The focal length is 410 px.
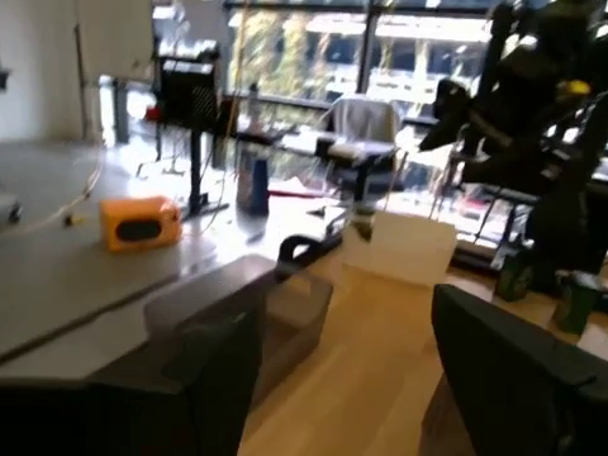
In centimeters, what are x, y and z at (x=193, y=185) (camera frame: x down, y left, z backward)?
(-31.7, 83.2, -308.6)

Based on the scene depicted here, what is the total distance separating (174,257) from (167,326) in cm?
222.5

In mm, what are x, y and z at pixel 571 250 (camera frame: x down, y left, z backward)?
(38, -456, -691)

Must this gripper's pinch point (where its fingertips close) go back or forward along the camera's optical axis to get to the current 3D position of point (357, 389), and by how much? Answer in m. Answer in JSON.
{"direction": "forward", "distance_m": 0.340}

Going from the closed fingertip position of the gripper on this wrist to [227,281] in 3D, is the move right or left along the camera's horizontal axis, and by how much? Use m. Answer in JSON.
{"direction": "left", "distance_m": 0.107}

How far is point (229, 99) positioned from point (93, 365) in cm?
149.9

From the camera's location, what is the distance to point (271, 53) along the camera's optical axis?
11.661ft

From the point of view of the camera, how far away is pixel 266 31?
351.2 cm

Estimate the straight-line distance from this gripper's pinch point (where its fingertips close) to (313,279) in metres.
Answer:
0.407

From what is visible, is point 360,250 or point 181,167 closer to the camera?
point 360,250

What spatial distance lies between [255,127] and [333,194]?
113.7 centimetres

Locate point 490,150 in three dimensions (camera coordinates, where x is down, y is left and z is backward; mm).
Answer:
(-86, -206, -451)

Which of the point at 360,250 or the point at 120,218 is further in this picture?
the point at 120,218

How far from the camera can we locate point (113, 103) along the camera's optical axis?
428.6 cm

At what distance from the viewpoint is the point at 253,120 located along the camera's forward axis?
2.593m

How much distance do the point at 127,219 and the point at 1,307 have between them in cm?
81.5

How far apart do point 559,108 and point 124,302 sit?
2034 millimetres

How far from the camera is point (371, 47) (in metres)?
3.204

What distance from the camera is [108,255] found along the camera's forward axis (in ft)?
8.111

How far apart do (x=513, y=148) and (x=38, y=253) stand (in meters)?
2.672

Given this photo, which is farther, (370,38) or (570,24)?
(370,38)

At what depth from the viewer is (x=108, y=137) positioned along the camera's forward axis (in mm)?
4449

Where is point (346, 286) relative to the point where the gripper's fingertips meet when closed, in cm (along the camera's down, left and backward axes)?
(7.6, -5.8, -55.7)

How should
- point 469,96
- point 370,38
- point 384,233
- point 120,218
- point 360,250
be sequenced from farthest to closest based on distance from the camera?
point 370,38
point 120,218
point 384,233
point 360,250
point 469,96

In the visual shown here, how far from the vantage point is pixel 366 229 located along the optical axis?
71.6cm

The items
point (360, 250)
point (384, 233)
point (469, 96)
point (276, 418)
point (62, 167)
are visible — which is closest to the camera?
point (276, 418)

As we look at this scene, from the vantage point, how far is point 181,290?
0.453 m
